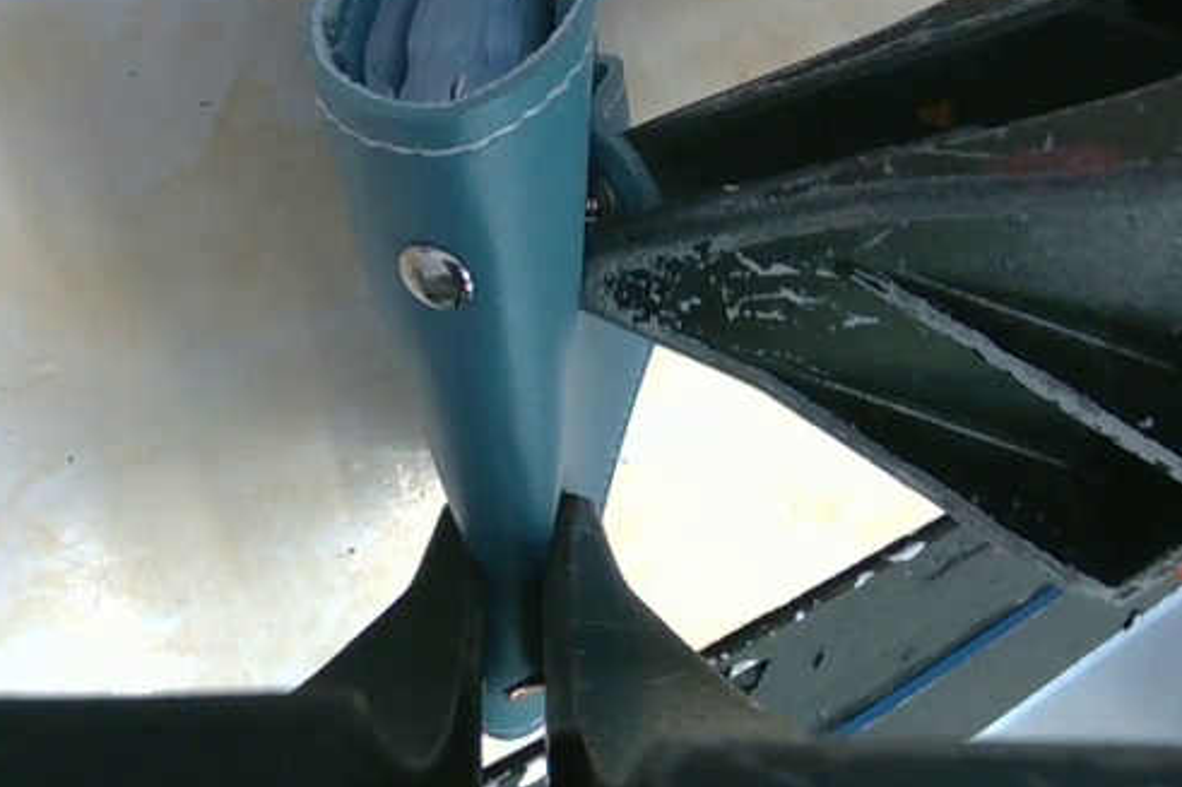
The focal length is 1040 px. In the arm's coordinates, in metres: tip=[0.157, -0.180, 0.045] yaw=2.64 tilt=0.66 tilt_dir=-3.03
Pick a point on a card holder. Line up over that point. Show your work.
Card holder: pixel (461, 169)
Going straight down, the gripper lands at: (409, 412)
Error right in the image ~ -0.027 m (as if seen from straight overhead; perspective puts the point's pixel right of the landing spot)
Error up in the image ~ 0.065 m
Image right, in the arm's axes = (cos(yaw), sin(yaw)) = (cos(2.64), sin(2.64)) = (-0.877, 0.481)
Image up, in the arm's axes = (-sin(yaw), cos(yaw)) = (-0.481, -0.877)
Move = error right * image right + error up * image up = -0.027 * (-0.877, 0.481) + 0.065 * (-0.481, -0.877) = (-0.008, -0.070) m
Goal = tip + move = (0.157, -0.180) + (-0.008, -0.070) = (0.149, -0.250) m
Length of the move = sqrt((-0.008)**2 + (-0.070)**2) = 0.070 m
Already lined up (within 0.02 m)? 0.070 >= 0.02, so no
